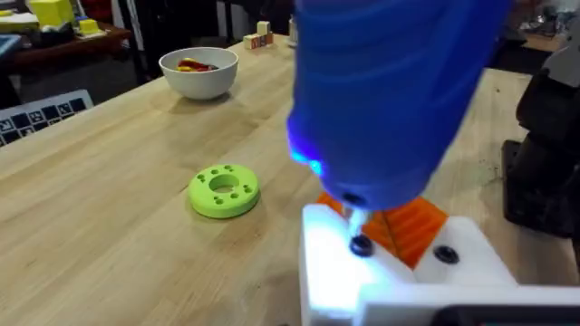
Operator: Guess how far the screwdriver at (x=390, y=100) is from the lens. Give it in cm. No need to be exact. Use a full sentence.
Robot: Looking through the camera, the screwdriver at (x=390, y=100) is about 7 cm away.
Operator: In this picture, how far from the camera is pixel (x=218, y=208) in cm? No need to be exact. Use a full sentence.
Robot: The depth of pixel (x=218, y=208) is 38 cm.
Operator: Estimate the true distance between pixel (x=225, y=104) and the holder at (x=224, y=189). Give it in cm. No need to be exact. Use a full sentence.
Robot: A straight line from pixel (x=225, y=104) to the holder at (x=224, y=189) would be 27 cm long.
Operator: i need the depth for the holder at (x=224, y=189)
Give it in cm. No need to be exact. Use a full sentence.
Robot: The range from the camera to the holder at (x=224, y=189) is 43 cm.
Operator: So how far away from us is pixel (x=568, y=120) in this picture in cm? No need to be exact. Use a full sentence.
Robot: The depth of pixel (x=568, y=120) is 36 cm.
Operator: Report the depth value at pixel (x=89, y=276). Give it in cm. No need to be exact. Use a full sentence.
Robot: In this image, the depth of pixel (x=89, y=276) is roughly 33 cm.
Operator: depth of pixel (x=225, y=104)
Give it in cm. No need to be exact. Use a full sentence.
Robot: Pixel (x=225, y=104) is at a depth of 65 cm.
